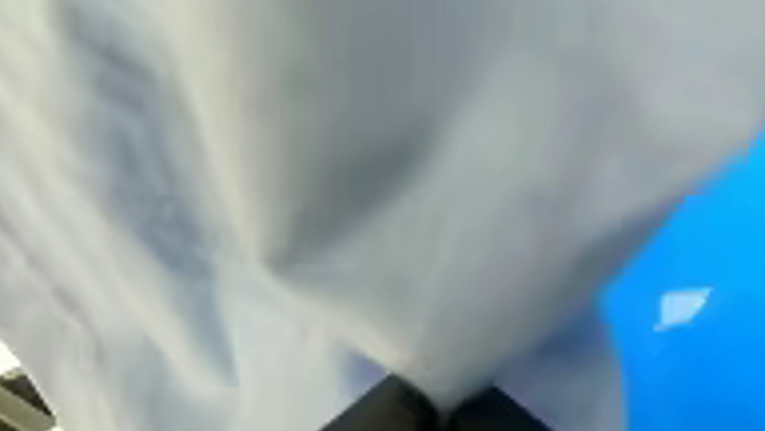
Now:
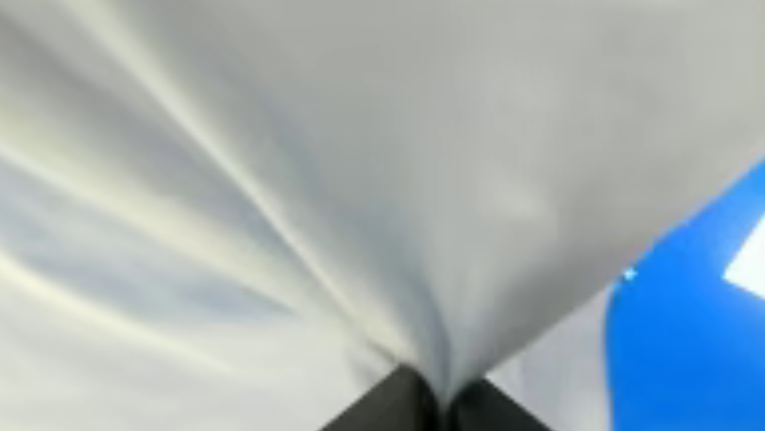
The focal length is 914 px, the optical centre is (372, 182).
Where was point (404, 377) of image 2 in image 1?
on the gripper
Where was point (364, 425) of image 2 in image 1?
on the gripper
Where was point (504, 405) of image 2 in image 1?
on the gripper
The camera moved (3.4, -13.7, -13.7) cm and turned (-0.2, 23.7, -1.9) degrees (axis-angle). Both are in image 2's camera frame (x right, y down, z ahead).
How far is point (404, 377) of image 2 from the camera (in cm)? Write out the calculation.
In image 1: it moves with the camera, so can't triangulate
Depth by eye ≈ 15.1 cm
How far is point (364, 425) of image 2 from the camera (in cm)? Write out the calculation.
In image 1: it moves with the camera, so can't triangulate
Depth by eye ≈ 12.7 cm
